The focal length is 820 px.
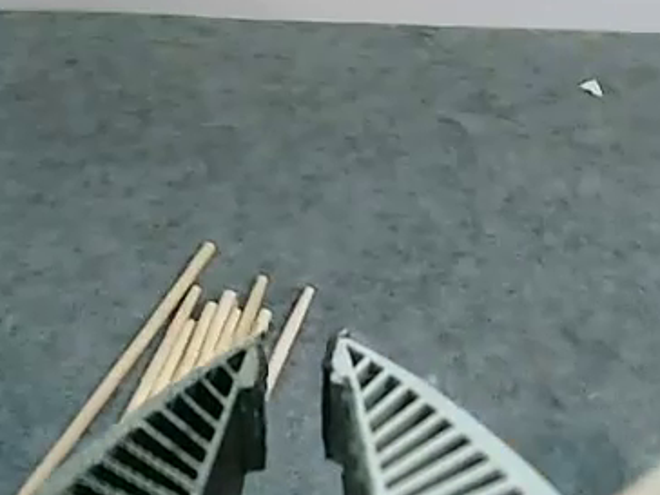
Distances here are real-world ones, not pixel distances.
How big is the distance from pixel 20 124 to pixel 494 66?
0.829ft

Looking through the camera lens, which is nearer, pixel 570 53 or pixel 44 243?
pixel 44 243

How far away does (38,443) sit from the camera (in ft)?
1.04

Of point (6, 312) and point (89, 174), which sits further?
point (89, 174)

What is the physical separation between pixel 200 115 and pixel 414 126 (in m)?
0.11

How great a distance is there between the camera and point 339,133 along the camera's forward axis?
1.359 feet

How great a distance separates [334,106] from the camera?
42.6 centimetres

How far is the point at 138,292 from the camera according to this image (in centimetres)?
35.9

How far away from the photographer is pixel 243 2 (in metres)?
0.47

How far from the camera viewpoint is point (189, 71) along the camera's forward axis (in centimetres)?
44.6

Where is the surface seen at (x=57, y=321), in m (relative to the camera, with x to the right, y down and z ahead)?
(-0.118, 0.032, 0.351)

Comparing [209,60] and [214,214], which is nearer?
[214,214]

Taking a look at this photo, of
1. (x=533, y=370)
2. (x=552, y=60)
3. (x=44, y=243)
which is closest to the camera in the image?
(x=533, y=370)

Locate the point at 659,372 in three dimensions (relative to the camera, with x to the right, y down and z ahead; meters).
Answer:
(0.130, 0.049, 0.329)

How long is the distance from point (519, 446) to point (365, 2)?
0.26m

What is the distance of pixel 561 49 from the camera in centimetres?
44.8

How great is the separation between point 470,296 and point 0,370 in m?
0.20

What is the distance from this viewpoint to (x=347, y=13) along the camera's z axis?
0.47 meters

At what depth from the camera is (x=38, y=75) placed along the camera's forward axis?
0.45 metres

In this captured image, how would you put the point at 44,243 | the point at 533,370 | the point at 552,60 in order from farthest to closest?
the point at 552,60
the point at 44,243
the point at 533,370

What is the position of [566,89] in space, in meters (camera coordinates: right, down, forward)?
(0.123, -0.082, 0.429)

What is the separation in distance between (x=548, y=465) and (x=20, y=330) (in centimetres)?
22.2

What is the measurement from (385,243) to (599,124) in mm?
132
